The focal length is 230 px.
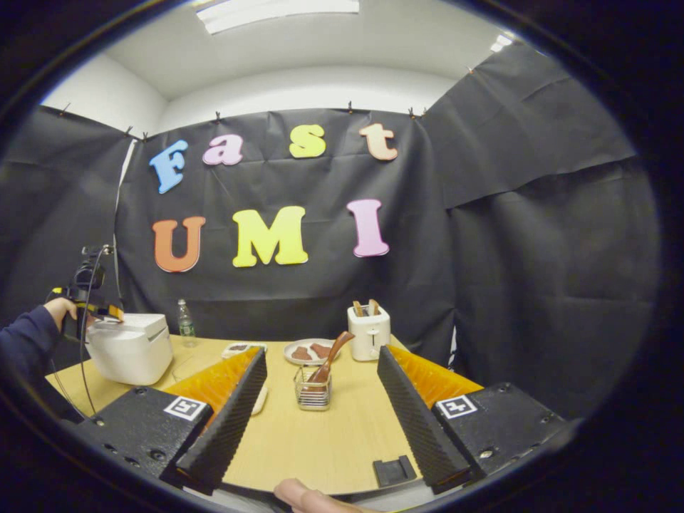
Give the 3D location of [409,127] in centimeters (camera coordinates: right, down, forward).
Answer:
(42.7, -87.5, 112.1)

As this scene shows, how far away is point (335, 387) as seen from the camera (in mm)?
505

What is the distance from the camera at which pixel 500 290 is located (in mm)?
747

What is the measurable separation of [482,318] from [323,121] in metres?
1.423

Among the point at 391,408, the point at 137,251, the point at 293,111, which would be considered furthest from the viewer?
the point at 293,111

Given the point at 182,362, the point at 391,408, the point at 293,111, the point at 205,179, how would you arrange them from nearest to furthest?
the point at 391,408
the point at 182,362
the point at 205,179
the point at 293,111

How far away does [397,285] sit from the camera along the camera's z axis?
104.2 cm

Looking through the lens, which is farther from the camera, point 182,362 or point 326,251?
point 326,251

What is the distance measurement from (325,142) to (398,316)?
108.3 cm

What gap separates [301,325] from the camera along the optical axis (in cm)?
97.0

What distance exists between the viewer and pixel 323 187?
42.15 inches

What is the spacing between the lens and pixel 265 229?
101.4cm

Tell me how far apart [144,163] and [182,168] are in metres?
0.280

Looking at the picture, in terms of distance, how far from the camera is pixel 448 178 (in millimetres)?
1018

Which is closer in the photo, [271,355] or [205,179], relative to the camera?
[271,355]

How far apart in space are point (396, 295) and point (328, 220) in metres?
0.508

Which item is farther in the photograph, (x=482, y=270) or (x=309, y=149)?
(x=309, y=149)

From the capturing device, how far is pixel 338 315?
0.996 meters

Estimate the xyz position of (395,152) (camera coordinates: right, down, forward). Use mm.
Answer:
(309, -645, 1111)

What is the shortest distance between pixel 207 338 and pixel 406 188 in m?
1.298

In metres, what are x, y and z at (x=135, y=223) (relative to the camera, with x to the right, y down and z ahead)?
(-1.039, -0.203, 0.778)

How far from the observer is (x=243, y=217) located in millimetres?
1004

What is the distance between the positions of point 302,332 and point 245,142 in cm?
116.5
